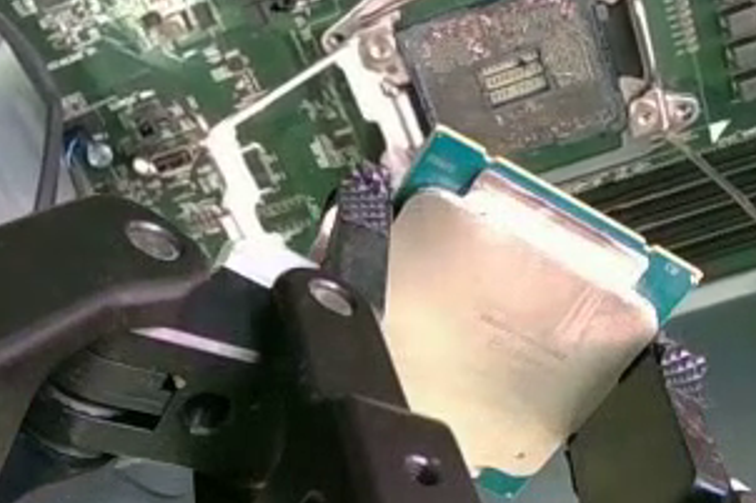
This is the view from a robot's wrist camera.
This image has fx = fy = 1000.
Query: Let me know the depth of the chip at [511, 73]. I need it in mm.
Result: Somewhere near 303mm.
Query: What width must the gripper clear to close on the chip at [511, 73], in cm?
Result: I'd put it at 5.8cm.
